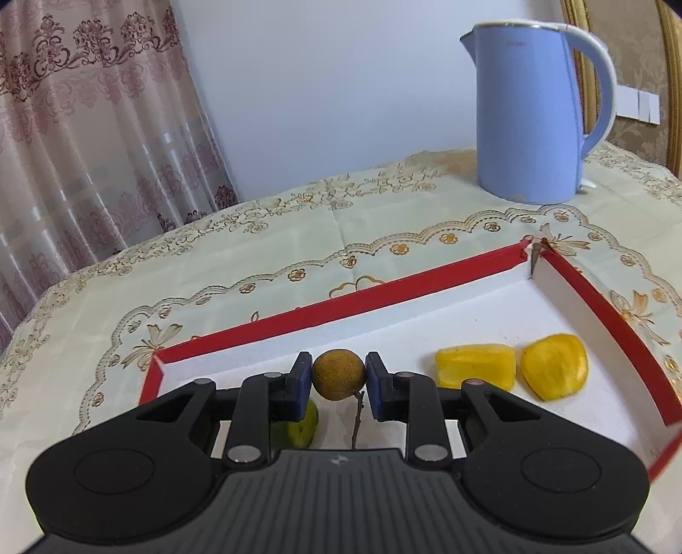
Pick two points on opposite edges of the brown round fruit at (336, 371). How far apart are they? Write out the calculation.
True span ≈ 2.1 cm
Endpoints: (327, 351), (349, 396)
Span in the image = √((349 − 327)² + (396 − 351)²) = 50 px
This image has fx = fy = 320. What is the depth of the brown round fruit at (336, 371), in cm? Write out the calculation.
Depth = focal length × true span / span in the image = 320 × 2.1 / 50 = 13.4 cm
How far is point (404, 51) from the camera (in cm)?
78.6
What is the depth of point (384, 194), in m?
0.426
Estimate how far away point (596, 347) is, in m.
0.161
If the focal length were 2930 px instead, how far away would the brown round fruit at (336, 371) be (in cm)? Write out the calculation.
Depth = focal length × true span / span in the image = 2930 × 2.1 / 50 = 123.1 cm
